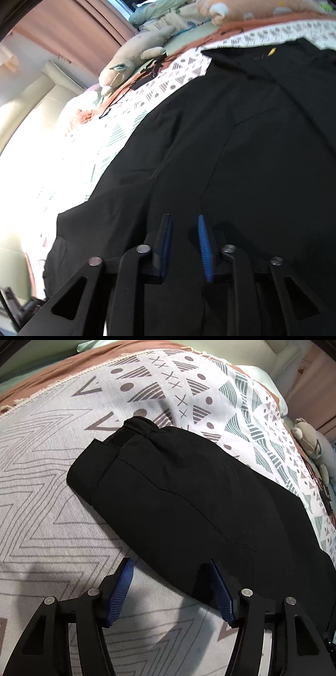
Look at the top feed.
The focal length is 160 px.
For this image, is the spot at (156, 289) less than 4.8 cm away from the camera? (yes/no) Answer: no
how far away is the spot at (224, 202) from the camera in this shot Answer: 12.9 cm
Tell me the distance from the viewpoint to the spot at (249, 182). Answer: 12.4 cm
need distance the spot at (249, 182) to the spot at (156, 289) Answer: 13.0 cm
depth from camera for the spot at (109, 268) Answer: 6.9 cm
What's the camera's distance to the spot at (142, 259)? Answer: 7.3 cm
